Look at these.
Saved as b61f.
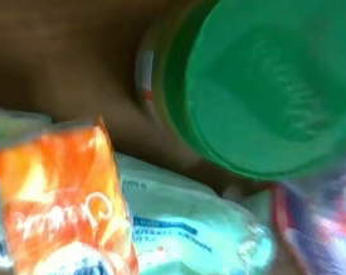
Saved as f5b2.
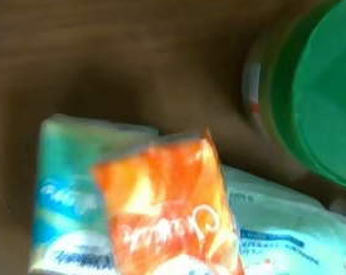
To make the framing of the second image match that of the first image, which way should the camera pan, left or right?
Right.
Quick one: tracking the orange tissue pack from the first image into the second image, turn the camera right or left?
Right.
